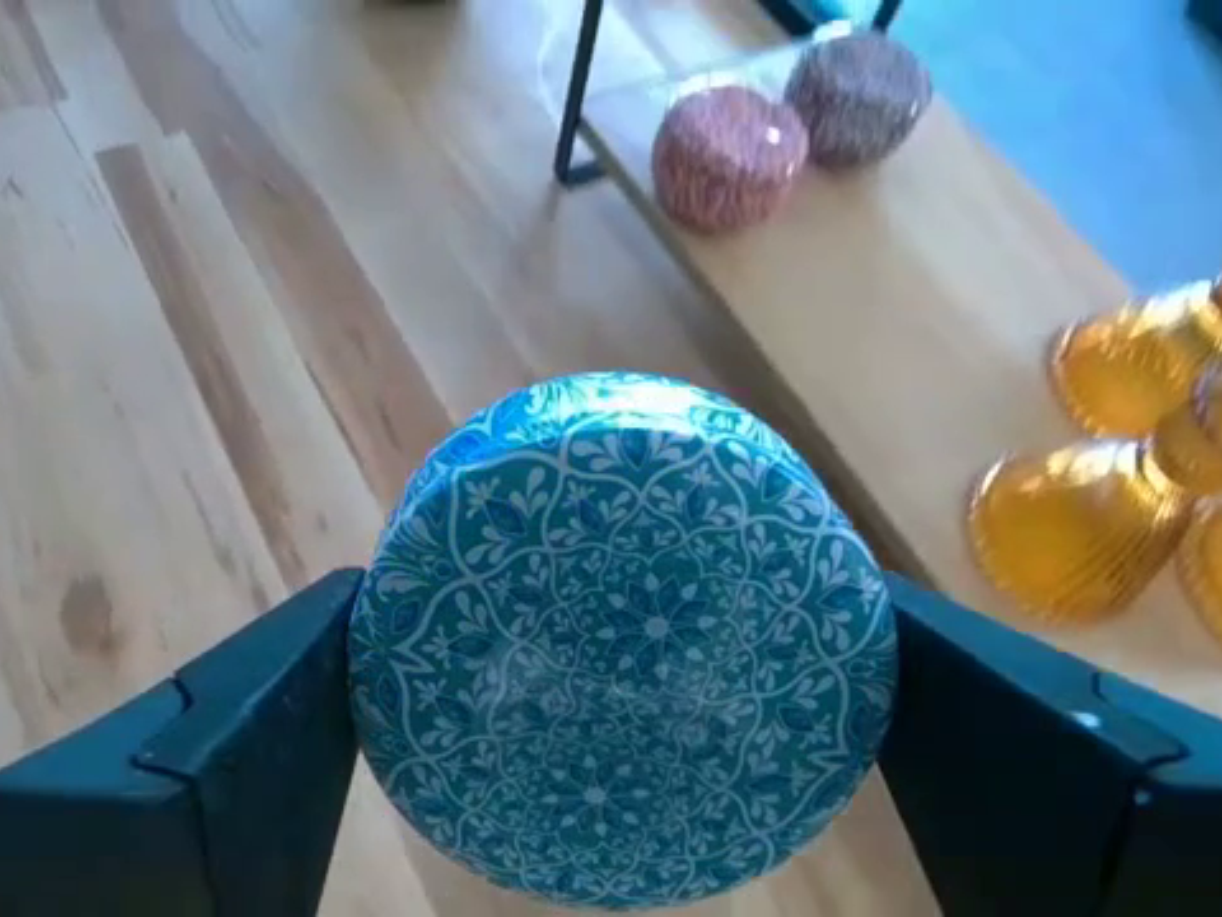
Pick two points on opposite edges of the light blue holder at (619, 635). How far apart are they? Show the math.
Physical span: about 6.0 cm
Edge pixels: (389, 524), (866, 776)
Span in the image = sqrt((866 - 389)^2 + (776 - 524)^2) = 539 px
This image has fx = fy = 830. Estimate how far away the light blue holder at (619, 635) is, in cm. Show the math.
Distance from the camera = focal length * physical span / span in the image = 830 * 6.0 / 539 = 9.2 cm
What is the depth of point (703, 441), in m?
0.080
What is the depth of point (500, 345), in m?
0.377
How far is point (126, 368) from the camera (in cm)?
34.3
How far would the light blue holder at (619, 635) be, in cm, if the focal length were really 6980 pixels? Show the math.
Distance from the camera = focal length * physical span / span in the image = 6980 * 6.0 / 539 = 77.7 cm
